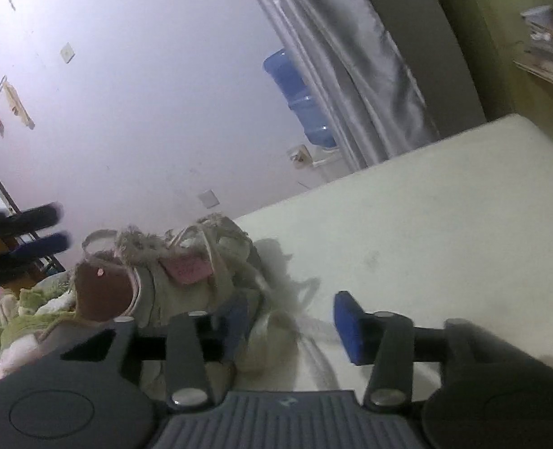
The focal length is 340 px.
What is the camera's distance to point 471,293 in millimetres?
169

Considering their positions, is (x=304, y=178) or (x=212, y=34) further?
(x=304, y=178)

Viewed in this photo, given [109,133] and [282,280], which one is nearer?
[282,280]

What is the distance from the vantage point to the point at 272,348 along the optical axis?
0.22 meters

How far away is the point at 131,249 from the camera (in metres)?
0.21

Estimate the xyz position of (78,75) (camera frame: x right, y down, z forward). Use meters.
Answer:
(-1.050, -0.777, 1.421)

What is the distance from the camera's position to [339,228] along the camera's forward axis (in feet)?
1.01

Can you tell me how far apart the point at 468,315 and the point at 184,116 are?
4.891 feet

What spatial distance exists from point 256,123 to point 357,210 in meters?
1.16

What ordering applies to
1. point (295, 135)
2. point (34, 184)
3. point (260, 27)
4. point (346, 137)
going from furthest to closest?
point (34, 184), point (295, 135), point (260, 27), point (346, 137)

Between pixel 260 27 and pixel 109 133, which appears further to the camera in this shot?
pixel 109 133

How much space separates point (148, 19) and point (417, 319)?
5.033 feet

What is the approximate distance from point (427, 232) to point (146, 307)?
7.95 inches

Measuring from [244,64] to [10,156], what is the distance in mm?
1962

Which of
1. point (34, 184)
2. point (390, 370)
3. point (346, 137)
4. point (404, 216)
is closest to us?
point (390, 370)

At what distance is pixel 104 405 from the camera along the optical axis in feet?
0.17

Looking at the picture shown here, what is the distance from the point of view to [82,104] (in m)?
1.52

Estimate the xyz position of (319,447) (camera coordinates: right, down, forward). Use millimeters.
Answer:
(7, 36, 45)

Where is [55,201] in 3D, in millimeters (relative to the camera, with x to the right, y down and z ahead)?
(-1565, -159, 2011)

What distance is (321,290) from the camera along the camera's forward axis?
0.825 ft

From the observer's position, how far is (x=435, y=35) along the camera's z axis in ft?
2.84

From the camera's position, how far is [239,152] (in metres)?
1.49

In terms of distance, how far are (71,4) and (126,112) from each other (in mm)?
700
